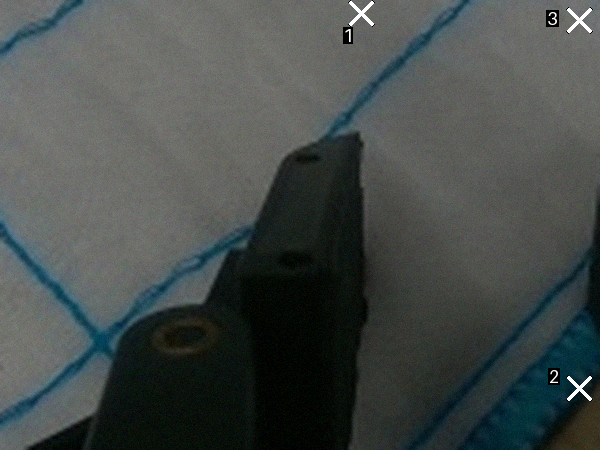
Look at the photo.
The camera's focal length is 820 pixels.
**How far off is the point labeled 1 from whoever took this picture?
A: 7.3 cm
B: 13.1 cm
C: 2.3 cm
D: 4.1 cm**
B

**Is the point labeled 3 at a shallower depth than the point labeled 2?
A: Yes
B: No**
B

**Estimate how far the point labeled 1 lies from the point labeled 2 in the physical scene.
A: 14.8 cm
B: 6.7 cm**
B

